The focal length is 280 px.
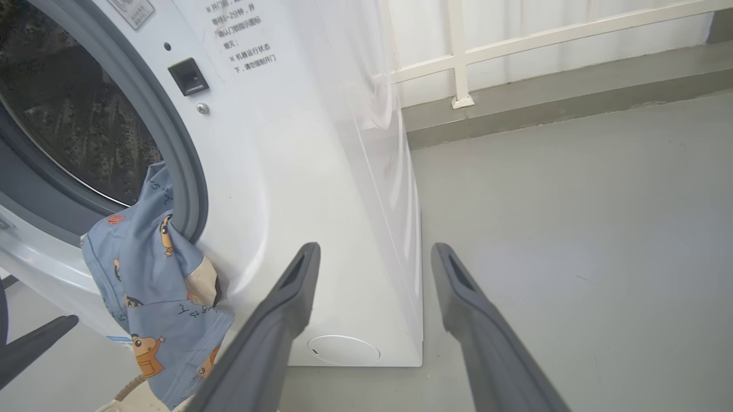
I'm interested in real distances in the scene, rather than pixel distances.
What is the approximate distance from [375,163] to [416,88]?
75.1cm

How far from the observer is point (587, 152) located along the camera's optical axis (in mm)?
663

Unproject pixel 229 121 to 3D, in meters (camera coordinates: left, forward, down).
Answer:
(0.100, 0.200, -0.061)

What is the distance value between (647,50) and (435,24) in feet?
2.152

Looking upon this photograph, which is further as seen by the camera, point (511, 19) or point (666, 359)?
point (511, 19)

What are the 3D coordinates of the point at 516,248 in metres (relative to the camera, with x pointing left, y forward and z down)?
(-0.279, 0.523, 0.082)

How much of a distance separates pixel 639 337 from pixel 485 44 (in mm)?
768

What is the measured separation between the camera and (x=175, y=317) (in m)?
0.283

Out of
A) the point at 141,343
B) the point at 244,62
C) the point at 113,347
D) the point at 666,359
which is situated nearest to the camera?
the point at 244,62

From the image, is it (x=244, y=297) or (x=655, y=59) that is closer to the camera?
(x=244, y=297)

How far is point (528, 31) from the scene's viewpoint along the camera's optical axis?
753 millimetres

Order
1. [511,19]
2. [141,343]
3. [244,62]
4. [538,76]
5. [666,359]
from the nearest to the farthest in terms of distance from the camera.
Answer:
[244,62]
[141,343]
[666,359]
[511,19]
[538,76]

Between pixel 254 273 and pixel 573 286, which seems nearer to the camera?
pixel 254 273

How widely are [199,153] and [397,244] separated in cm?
21.0

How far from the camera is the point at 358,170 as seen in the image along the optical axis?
209 millimetres

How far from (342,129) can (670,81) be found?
0.988 meters

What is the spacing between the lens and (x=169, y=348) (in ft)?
0.913

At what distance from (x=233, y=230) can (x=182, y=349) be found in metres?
0.140

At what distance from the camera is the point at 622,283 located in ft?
1.357

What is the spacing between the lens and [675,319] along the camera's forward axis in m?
0.351

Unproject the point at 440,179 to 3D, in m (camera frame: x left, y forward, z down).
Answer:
(-0.194, 0.753, -0.068)

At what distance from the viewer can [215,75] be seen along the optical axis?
18.1 cm

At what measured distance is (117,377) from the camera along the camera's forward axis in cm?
54.1
